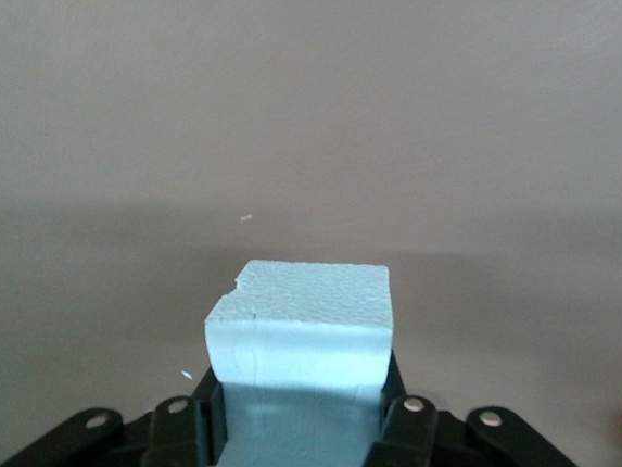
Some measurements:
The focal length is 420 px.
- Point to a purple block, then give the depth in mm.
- No purple block visible.
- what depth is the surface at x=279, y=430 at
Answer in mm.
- About 128 mm.
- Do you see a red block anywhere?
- Nope.
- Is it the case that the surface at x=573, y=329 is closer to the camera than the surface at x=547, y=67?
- Nope.
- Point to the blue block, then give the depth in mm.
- x=302, y=356, 123 mm
